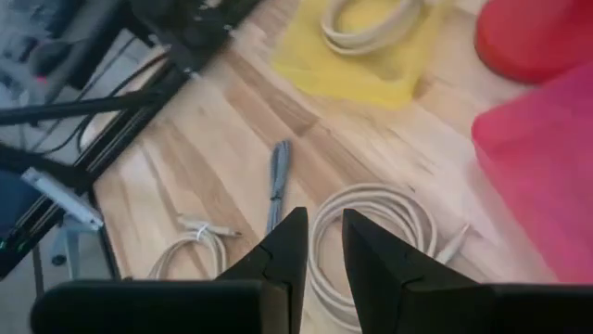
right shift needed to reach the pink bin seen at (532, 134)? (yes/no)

Yes.

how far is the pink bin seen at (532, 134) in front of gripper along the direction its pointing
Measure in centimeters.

20.1

